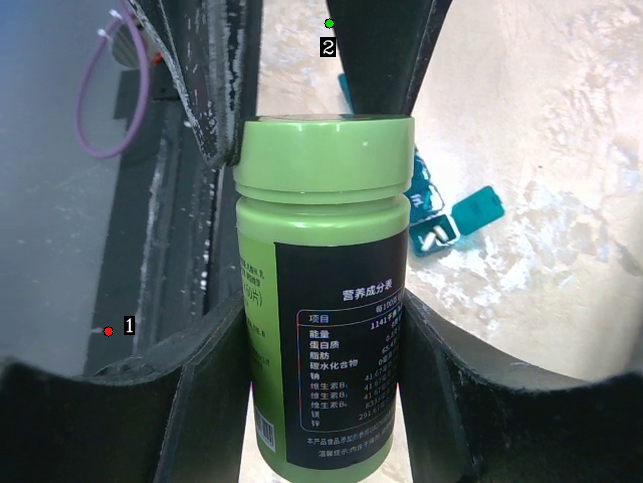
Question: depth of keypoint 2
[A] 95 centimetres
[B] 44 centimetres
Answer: B

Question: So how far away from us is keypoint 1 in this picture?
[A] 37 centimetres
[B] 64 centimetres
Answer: A

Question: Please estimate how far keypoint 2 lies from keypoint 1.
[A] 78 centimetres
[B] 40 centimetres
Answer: B

